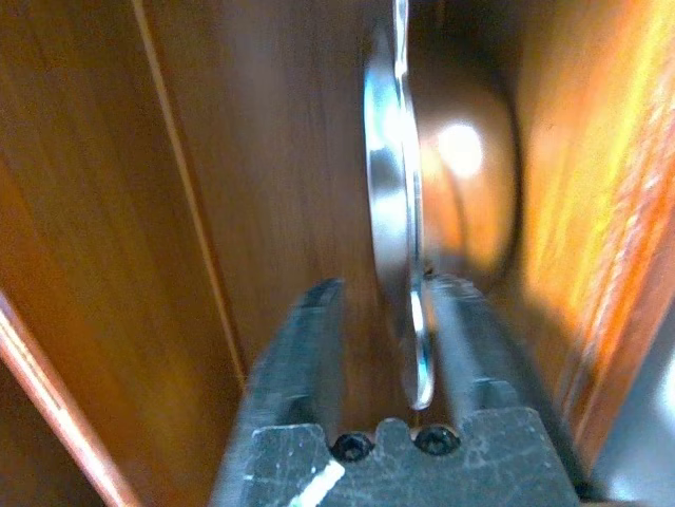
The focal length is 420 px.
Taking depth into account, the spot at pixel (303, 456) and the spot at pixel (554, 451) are 0.037 m apart.
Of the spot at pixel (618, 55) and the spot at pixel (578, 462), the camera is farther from the spot at pixel (618, 55).
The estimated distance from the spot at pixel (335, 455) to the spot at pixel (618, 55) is 0.093 m.
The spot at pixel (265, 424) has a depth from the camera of 0.071 m.
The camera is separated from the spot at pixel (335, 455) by 0.064 m.
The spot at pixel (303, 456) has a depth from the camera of 0.062 m.
